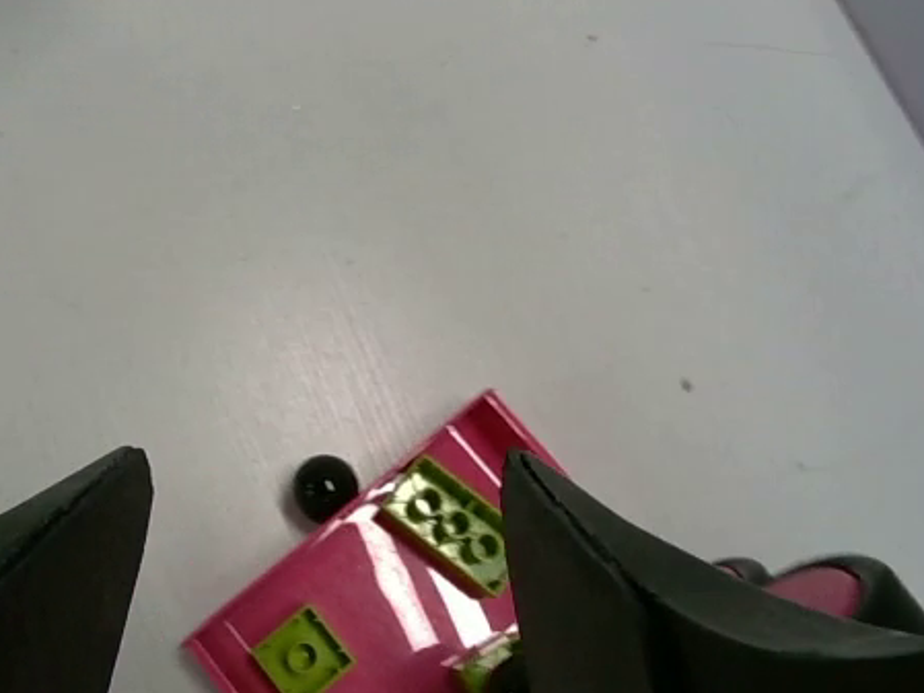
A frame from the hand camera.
how wide the round black knob at column 324, row 480 is (metres)?
Answer: Close to 0.03 m.
From where this photo was taken, how far away is the round black knob at column 324, row 480 (metres)?
Answer: Roughly 0.36 m.
